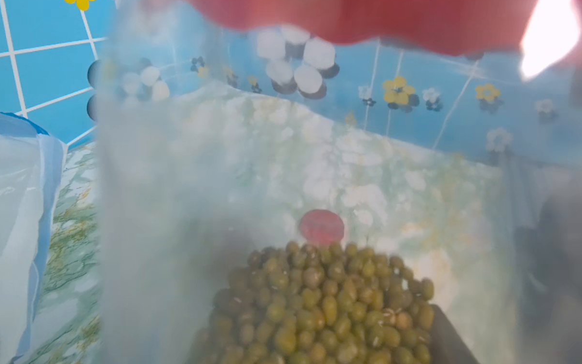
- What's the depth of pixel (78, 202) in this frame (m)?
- 0.501 meters
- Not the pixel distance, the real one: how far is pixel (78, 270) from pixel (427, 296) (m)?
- 0.456 meters
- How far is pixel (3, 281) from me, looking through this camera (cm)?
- 17.9 centimeters
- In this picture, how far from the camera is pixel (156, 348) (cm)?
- 8.8 centimeters
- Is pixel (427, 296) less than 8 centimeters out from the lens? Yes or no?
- yes
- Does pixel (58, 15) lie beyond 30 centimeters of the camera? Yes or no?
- yes
